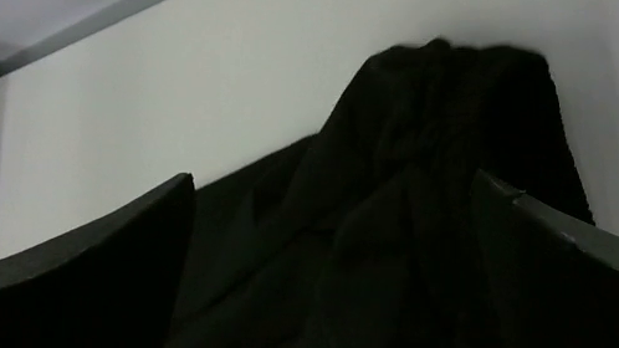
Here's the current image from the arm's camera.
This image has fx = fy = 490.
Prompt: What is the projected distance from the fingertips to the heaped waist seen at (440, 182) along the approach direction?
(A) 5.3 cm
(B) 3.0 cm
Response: (A) 5.3 cm

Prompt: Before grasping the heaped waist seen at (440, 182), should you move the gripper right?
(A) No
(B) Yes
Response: (B) Yes

